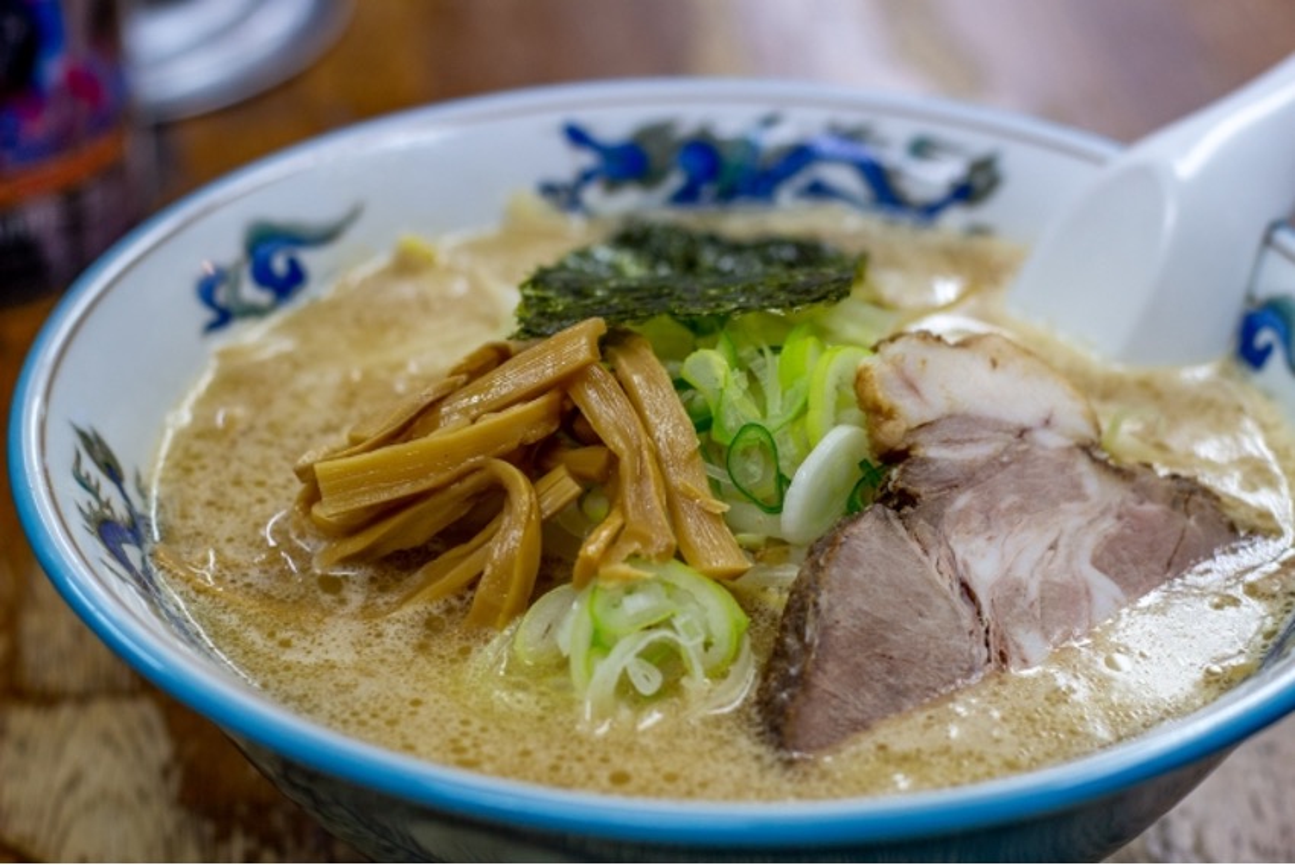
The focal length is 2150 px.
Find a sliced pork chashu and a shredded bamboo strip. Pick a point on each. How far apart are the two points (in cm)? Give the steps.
Sliced pork chashu: pixel (972, 539), depth ≈ 31.8 cm
Shredded bamboo strip: pixel (431, 457), depth ≈ 31.9 cm
Difference in the image plane ≈ 8.1 cm
Depth difference = 31.9 - 31.8 = 0.1 cm
Straight-line distance = √(difference in the image plane² + depth difference²) = √(8.1² + 0.1²) = 8.1 cm
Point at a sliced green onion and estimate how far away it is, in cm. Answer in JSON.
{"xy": [823, 485], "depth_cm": 32.2}
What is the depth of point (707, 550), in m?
0.310
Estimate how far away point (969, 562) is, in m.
0.316
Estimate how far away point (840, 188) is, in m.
0.437
